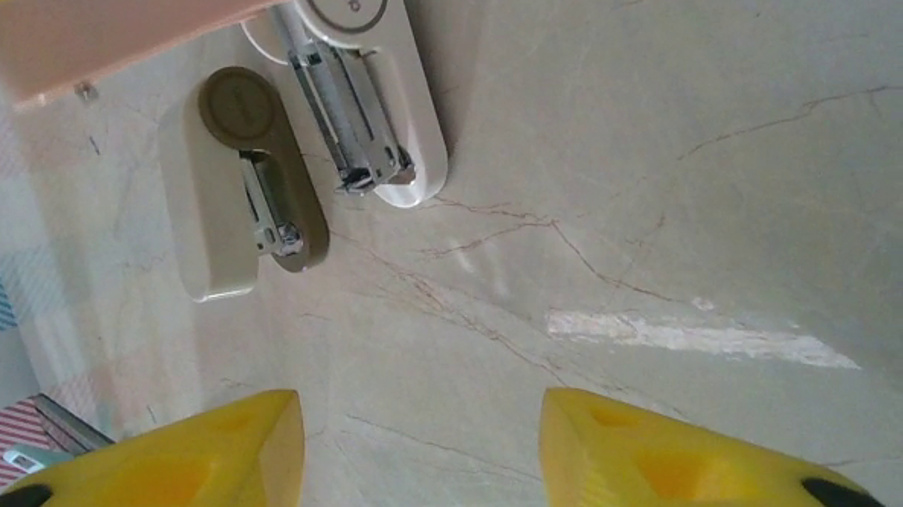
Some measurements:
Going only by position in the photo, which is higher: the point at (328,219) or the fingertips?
The point at (328,219).
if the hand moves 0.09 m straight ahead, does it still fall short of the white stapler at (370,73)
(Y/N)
N.
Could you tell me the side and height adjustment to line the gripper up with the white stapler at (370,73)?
Left by 0.010 m, then up by 0.038 m.
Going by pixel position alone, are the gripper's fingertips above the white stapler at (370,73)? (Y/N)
N.
